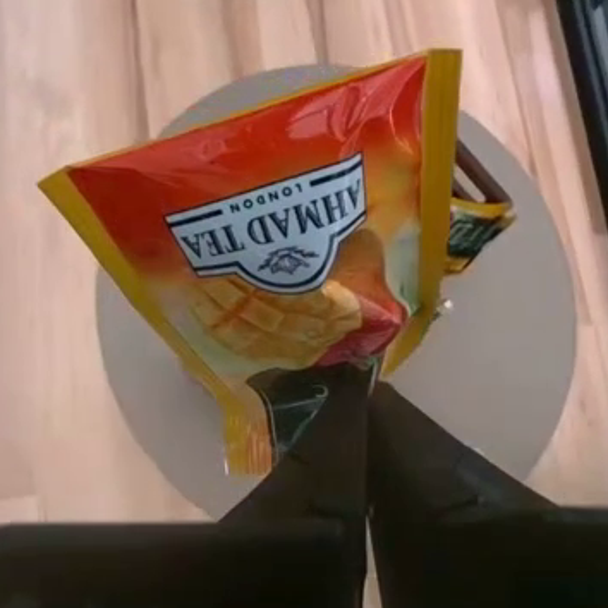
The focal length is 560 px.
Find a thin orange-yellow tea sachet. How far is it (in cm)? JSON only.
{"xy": [261, 224], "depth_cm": 9.0}
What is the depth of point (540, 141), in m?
0.49
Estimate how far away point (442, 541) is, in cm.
6.0
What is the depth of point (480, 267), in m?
0.45
